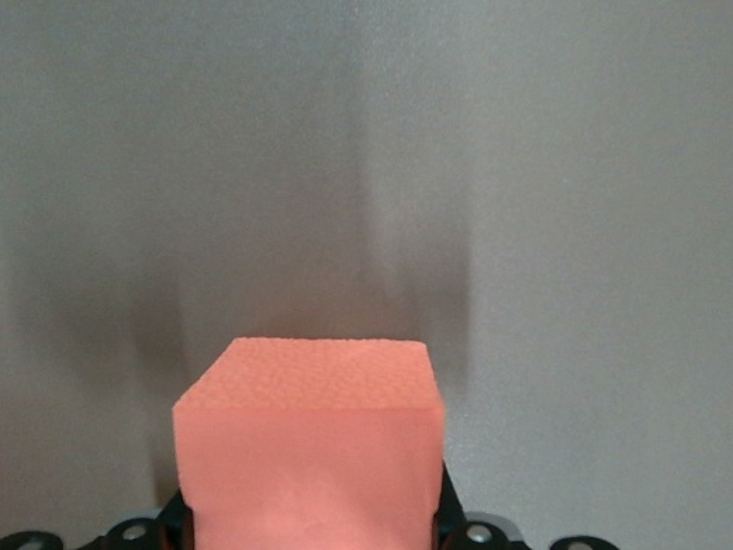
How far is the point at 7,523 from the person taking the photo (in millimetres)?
177

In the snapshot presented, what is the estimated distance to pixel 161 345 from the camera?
0.171 metres

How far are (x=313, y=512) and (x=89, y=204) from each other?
0.114 m

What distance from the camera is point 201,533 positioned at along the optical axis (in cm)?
11.7

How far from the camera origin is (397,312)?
6.84 inches

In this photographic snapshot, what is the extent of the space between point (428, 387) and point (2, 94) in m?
0.150

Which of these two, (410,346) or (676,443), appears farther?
(676,443)

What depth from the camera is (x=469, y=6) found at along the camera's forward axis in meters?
0.164

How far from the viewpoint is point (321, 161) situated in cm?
16.7

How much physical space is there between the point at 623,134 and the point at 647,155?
1.0 cm

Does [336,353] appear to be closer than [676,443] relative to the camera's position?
Yes

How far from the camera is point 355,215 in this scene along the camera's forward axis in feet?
0.556

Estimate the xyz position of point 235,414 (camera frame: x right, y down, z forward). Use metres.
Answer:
(-0.028, 0.029, 0.113)

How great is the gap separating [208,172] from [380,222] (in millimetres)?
54

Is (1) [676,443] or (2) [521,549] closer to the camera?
(2) [521,549]

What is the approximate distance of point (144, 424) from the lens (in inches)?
6.86

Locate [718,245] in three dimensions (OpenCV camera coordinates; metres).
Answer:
(0.113, -0.009, 0.176)

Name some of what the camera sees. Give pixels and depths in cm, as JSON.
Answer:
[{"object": "orange block", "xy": [308, 473], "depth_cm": 11.5}]
